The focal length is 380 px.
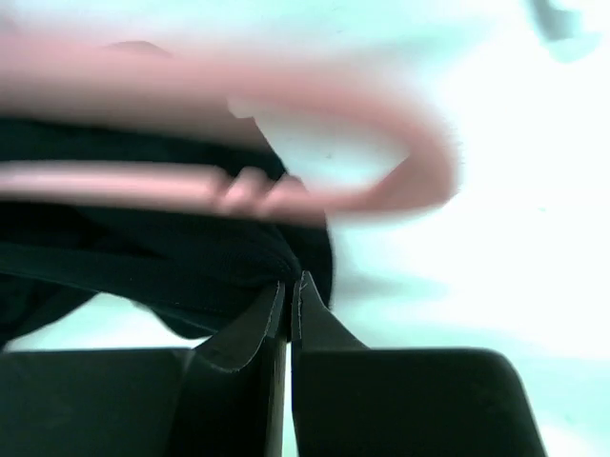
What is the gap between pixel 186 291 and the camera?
166 millimetres

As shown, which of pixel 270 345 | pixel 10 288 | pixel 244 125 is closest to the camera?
pixel 270 345

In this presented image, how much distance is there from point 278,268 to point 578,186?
0.175 m

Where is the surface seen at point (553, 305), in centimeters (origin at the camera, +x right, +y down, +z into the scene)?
(13.8, 4.2, 20.9)

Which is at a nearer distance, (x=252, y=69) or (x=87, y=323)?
(x=252, y=69)

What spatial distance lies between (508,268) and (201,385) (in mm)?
221

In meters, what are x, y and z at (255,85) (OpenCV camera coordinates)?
(-0.040, -0.115, 0.294)

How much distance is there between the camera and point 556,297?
209mm

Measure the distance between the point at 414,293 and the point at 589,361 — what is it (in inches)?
3.85

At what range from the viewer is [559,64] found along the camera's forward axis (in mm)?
214

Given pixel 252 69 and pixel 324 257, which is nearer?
pixel 324 257

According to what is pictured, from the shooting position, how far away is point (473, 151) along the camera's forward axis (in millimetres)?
230

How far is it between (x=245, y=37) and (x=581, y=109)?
9.44 inches

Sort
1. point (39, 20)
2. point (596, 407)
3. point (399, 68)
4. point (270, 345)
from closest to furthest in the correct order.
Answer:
point (270, 345)
point (596, 407)
point (399, 68)
point (39, 20)

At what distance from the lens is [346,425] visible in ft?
0.097

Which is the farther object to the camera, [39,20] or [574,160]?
[39,20]

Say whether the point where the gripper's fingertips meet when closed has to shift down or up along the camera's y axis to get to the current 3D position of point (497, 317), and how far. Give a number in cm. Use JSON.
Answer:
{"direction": "down", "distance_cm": 3.2}

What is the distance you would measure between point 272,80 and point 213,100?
52 millimetres

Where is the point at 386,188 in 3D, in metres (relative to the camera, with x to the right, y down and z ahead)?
(0.053, -0.028, 0.249)

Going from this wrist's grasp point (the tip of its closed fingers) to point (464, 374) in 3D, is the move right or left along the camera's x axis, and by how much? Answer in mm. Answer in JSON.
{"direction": "right", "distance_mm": 19}

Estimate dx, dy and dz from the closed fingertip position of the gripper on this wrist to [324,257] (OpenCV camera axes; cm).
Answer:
(1.7, -0.2, 9.5)

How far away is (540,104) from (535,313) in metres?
0.121

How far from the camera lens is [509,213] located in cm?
22.0

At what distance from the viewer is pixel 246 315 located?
9.8cm

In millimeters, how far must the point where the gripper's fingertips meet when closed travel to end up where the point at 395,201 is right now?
123

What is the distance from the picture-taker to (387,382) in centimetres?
3.2

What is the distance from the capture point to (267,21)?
29.3 cm
